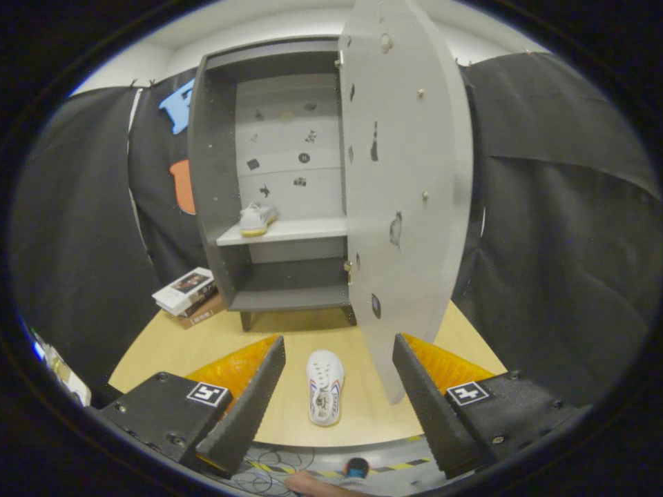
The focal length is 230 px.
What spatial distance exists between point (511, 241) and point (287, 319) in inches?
41.30

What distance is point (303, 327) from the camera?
25.85 inches

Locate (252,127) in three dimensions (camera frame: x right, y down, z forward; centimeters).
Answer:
(-27.5, -48.7, 64.8)

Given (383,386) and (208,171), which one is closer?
(383,386)

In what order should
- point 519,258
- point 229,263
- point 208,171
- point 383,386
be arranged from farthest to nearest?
point 519,258
point 229,263
point 208,171
point 383,386

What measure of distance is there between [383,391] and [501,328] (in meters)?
0.96

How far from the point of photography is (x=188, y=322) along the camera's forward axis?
0.64 meters

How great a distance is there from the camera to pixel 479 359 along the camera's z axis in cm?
44.4

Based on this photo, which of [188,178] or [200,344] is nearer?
[200,344]

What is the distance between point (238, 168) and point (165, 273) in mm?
814

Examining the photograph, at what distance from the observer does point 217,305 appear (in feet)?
2.38

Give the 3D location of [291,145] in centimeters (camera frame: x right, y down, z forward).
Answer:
(-13.5, -40.1, 69.0)

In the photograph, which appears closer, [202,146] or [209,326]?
[202,146]

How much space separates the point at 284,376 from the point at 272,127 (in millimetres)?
870

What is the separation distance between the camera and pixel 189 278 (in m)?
0.78

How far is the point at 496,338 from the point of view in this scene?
3.044 ft

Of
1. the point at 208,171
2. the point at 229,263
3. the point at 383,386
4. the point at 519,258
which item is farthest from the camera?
the point at 519,258

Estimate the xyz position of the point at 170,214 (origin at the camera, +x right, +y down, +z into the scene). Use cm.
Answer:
(-78.0, -19.9, 88.5)

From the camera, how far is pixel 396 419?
0.33 m

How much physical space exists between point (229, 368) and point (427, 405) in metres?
0.10

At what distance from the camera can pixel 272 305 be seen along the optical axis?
60.6cm

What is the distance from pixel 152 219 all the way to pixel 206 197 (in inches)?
27.56

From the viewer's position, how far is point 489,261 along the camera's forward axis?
993mm
